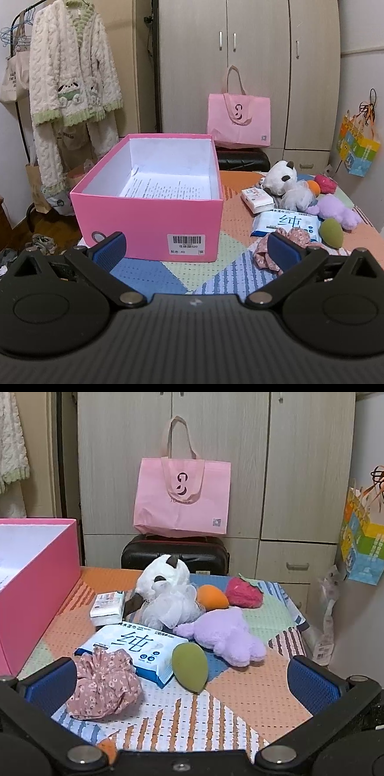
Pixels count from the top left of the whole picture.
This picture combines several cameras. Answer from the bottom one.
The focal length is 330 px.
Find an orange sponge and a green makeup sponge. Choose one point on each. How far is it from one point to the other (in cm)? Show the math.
Orange sponge: at (213, 598), depth ≈ 47.8 cm
Green makeup sponge: at (189, 667), depth ≈ 34.5 cm
Gap in the image plane ≈ 7.9 cm
Depth gap = 47.8 − 34.5 = 13.3 cm
Straight-line distance = √(gap in the image plane² + depth gap²) = √(7.9² + 13.3²) = 15.5 cm
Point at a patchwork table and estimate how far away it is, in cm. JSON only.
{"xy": [251, 693], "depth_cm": 34.4}
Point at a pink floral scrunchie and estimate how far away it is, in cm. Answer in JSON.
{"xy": [105, 689], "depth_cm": 29.6}
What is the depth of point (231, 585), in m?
0.506
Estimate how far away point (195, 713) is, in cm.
31.9
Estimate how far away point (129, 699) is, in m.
0.298
